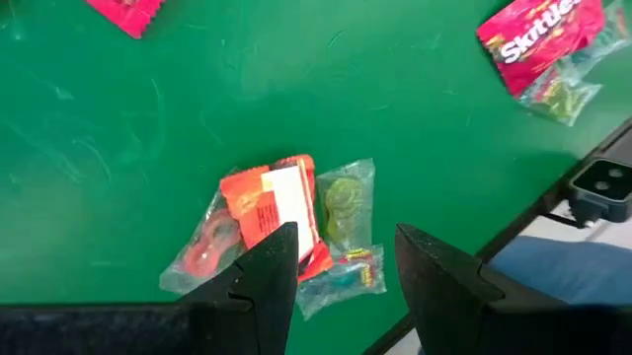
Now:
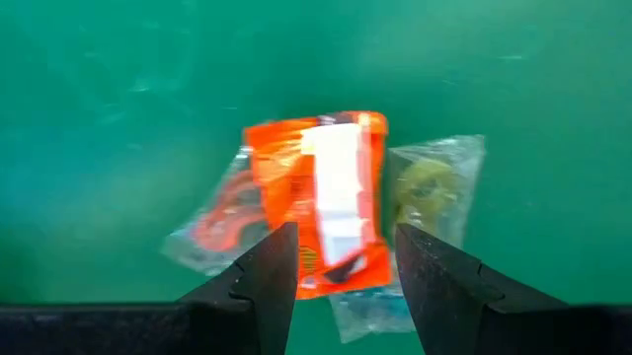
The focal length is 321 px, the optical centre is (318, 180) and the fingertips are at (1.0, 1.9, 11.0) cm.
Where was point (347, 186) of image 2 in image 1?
[299, 207]
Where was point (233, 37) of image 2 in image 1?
[197, 117]
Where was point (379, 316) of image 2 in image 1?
[327, 292]
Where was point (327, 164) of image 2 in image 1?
[282, 195]
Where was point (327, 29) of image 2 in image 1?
[264, 106]
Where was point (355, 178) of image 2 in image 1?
[303, 201]
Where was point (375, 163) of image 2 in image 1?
[311, 189]
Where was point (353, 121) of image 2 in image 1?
[294, 164]
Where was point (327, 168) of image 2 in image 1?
[283, 197]
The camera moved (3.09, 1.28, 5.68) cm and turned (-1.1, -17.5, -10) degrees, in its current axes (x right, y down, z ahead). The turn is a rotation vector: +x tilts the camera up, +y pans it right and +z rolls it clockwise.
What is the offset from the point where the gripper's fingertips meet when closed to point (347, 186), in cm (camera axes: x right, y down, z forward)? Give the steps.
In image 1: (299, 207)
Lens distortion: small
With the camera's turn undone = (299, 207) rotated by (1.1, 17.5, 10) degrees = (394, 206)
Shift in x = 394 − 347 = 47 px
Pixels from centre = 394 − 318 = 76 px
Depth = (focal length × move right − pixels from centre × move ahead) ÷ shift = (321 × 3.09 − 76 × 5.68) ÷ 47 = (991.89 − 431.68) ÷ 47 = 560.21 ÷ 47 = 11.9 cm
Right of the camera = (x − centre x) × depth ÷ focal length = (347 − 318) × 11.9 ÷ 321 = 1.1 cm
Down from the camera = (y − centre y) × depth ÷ focal length = (186 − 180) × 11.9 ÷ 321 = 0.2 cm
Offset = (right, down, depth) − fingertips = (1.1, 0.2, 11.9) − (1.0, 1.9, 11.0) = (0.1, -1.7, 0.9) cm
Is that point where the fingertips would close? maybe
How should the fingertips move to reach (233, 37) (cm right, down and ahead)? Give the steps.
In image 1: (197, 117)
Lens distortion: small
With the camera's turn undone = (197, 117) rotated by (1.1, 17.5, 10) degrees = (312, 104)
Shift in x = 312 − 233 = 79 px
Pixels from centre = 312 − 318 = -6 px
Depth = (focal length × move right − pixels from centre × move ahead) ÷ shift = (321 × 3.09 − (-6) × 5.68) ÷ 79 = (991.89 − (-34.08)) ÷ 79 = 1025.97 ÷ 79 = 13.0 cm
Right of the camera = (x − centre x) × depth ÷ focal length = (233 − 318) × 13.0 ÷ 321 = -3.4 cm
Down from the camera = (y − centre y) × depth ÷ focal length = (37 − 180) × 13.0 ÷ 321 = -5.8 cm
Offset = (right, down, depth) − fingertips = (-3.4, -5.8, 13.0) − (1.0, 1.9, 11.0) = (-4.4, -7.7, 2.0) cm
Is that point where the fingertips would close? no
